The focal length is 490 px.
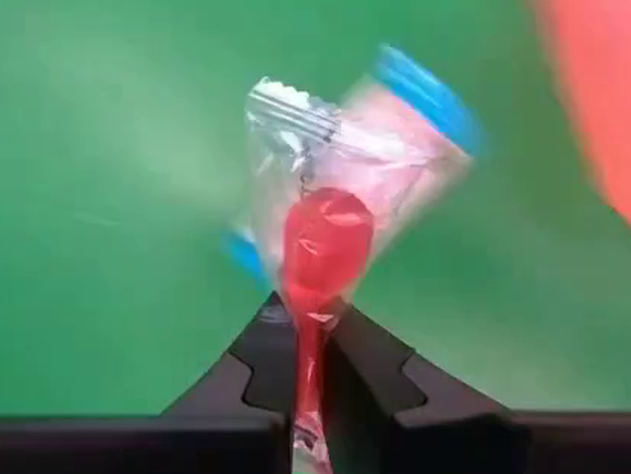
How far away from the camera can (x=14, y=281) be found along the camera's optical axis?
0.647ft

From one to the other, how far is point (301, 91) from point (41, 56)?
0.108m

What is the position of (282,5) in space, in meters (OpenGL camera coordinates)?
(-0.012, 0.086, -0.182)

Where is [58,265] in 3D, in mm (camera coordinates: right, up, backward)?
(-106, -12, -195)

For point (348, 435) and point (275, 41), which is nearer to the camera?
point (348, 435)

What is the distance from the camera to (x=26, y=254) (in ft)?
0.643

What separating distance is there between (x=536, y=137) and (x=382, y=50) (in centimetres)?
6.1

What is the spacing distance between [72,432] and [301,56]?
17.0cm

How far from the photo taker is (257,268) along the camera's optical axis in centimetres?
18.8

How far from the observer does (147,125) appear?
0.188m

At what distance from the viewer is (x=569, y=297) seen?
18.0 cm

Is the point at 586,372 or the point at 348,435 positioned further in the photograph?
the point at 586,372

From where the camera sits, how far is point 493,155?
179 millimetres

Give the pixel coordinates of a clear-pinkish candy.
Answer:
(331, 236)

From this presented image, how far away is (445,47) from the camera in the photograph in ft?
0.585

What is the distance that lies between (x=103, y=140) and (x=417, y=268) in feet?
0.430

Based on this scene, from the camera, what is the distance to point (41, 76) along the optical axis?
0.625 feet
